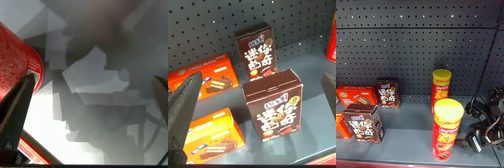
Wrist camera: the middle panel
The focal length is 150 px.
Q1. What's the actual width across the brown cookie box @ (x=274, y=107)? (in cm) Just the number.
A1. 8.9

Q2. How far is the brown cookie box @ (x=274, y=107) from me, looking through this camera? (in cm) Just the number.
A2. 25.0

